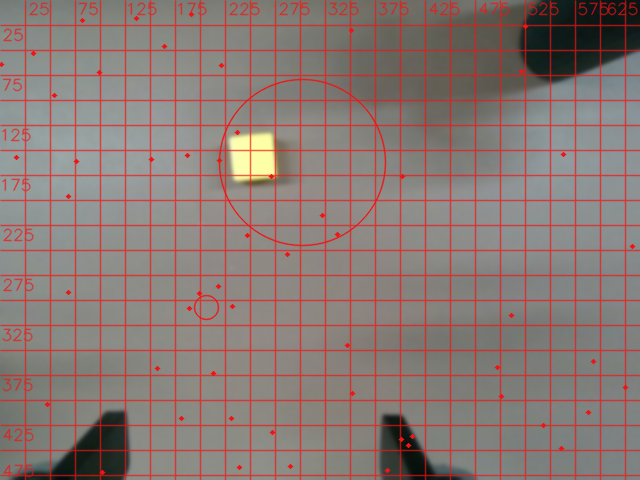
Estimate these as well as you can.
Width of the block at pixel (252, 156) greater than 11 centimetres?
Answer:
no
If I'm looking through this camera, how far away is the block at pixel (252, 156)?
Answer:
approximately 48.9 centimetres
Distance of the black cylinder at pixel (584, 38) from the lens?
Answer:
approximately 40.5 centimetres
